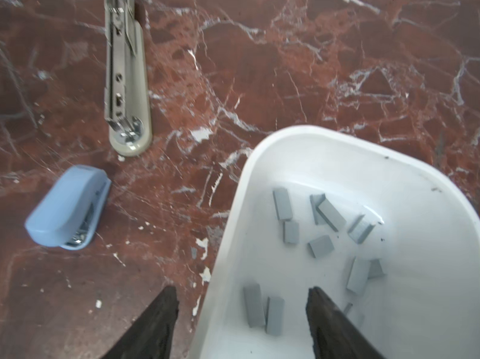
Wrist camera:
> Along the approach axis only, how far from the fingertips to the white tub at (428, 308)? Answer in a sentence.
For the fingertips to be even with the white tub, the arm must advance 3.0 centimeters.
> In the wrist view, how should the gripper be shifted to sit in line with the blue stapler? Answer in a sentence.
The end effector points straight at the blue stapler after shifting 11.9 centimeters to the left and 0.2 centimeters up.
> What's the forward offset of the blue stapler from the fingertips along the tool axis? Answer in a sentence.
The fingertips would draw level with the blue stapler after a forward move of 5.2 centimeters.
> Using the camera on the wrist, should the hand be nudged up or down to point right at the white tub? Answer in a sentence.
In the camera picture, the jaws need to travel toward the white tub by going down.
